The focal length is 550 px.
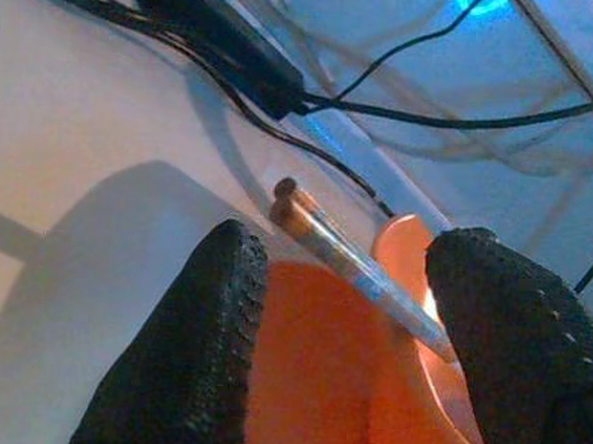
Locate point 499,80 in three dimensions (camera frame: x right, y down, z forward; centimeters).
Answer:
(16.8, -11.7, 44.5)

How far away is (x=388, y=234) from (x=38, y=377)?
137 millimetres

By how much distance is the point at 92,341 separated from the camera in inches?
6.47

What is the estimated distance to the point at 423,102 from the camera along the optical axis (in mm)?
464

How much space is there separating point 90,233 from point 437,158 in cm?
36.6

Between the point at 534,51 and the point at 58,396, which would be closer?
the point at 58,396

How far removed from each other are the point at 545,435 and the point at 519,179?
466mm

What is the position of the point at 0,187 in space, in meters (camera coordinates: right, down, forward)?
(-0.096, -0.011, 0.177)

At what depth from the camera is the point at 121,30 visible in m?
0.329

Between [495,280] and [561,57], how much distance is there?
1.369 feet

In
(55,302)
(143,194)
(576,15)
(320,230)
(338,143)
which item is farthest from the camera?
(338,143)

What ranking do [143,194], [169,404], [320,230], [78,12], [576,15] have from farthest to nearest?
1. [576,15]
2. [78,12]
3. [143,194]
4. [320,230]
5. [169,404]

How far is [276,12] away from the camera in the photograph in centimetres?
44.3

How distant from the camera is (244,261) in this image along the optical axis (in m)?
0.091

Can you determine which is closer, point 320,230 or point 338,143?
point 320,230

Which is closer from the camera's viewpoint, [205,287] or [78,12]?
[205,287]

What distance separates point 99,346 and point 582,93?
0.429 m

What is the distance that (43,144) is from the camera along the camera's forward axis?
207mm

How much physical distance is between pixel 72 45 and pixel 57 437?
0.204 meters

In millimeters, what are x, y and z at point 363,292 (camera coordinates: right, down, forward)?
(18, 20, 149)

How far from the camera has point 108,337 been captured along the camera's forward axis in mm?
170

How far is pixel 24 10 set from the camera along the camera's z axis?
0.261 meters

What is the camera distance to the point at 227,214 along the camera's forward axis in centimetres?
27.7
